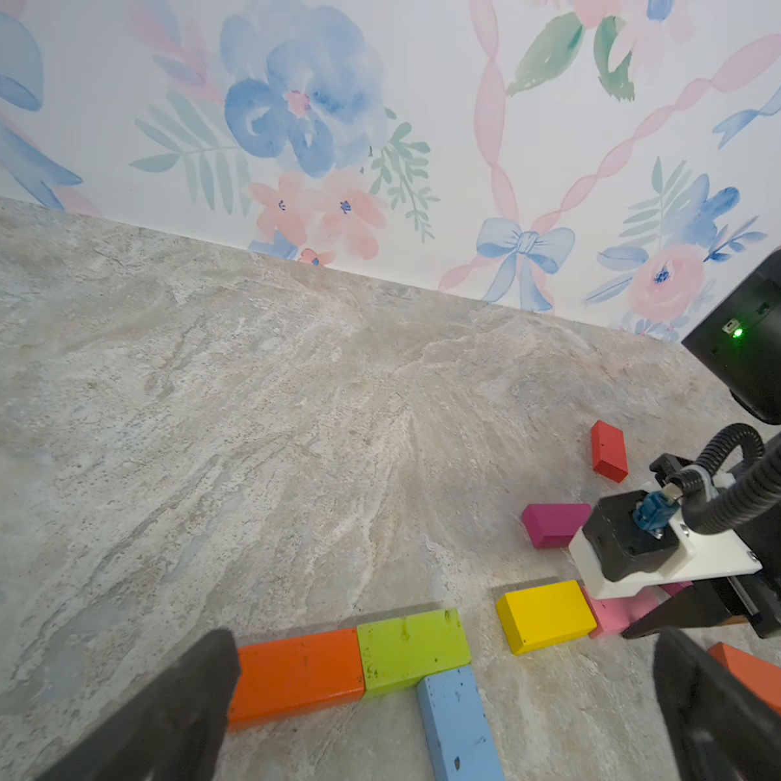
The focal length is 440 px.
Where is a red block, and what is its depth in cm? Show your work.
Pixel: (610, 462)
Edge pixels: (606, 423), (611, 479)
Span in the image = √((611 - 606)² + (479 - 423)²) = 56 px
Real span ≈ 5.5 cm
Distance = focal length × real span / span in the image = 440 × 5.5 / 56 = 43.2 cm
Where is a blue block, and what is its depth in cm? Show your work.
Pixel: (463, 752)
Edge pixels: (427, 738), (487, 722)
Span in the image = √((487 - 427)² + (738 - 722)²) = 62 px
Real span ≈ 3.0 cm
Distance = focal length × real span / span in the image = 440 × 3.0 / 62 = 21.3 cm
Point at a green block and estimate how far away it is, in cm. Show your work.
Pixel: (414, 646)
Edge pixels: (362, 662), (466, 640)
Span in the image = √((466 - 362)² + (662 - 640)²) = 106 px
Real span ≈ 5.6 cm
Distance = focal length × real span / span in the image = 440 × 5.6 / 106 = 23.2 cm
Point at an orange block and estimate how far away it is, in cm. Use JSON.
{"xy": [302, 673], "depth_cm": 20.2}
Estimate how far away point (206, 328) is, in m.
0.35
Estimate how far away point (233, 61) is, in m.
0.38
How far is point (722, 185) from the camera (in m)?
0.58
